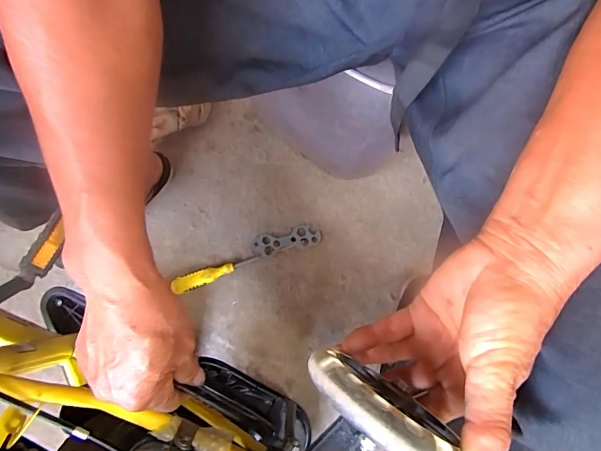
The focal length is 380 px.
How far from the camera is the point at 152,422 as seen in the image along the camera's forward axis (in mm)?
306

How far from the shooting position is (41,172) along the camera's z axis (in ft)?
1.223

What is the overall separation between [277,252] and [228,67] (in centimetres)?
39.7

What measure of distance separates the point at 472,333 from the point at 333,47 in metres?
0.272

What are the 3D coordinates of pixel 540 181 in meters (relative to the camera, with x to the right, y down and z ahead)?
(0.139, -0.026, 0.221)

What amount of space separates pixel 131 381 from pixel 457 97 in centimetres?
33.3

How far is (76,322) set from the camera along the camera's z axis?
549 mm

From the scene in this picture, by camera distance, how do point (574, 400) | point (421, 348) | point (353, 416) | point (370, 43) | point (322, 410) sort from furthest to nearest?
point (322, 410), point (370, 43), point (421, 348), point (574, 400), point (353, 416)

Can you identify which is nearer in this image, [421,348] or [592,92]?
[592,92]

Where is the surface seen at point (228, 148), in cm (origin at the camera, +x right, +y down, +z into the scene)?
(-13.6, -14.7, 72.4)

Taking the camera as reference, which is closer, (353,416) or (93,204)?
(353,416)

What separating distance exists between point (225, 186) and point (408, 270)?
0.369 m

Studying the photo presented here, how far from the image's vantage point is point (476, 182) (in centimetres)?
28.2

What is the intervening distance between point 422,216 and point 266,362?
15.09 inches

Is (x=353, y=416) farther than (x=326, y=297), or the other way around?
(x=326, y=297)

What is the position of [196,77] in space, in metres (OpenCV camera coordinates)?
(-0.086, -0.122, 0.315)

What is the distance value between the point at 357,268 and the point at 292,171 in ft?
0.715

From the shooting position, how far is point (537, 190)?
22.0cm

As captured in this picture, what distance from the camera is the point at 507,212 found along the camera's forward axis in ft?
0.753

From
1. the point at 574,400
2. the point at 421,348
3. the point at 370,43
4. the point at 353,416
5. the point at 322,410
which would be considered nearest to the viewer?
the point at 353,416

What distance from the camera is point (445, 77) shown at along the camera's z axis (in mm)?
342

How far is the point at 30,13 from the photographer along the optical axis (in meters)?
0.196

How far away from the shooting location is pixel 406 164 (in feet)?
2.407
